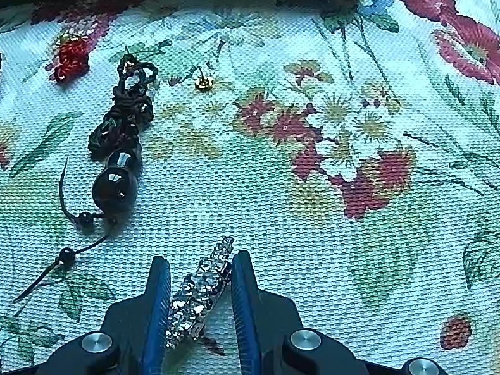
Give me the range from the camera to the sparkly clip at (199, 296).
12.0 cm or so.
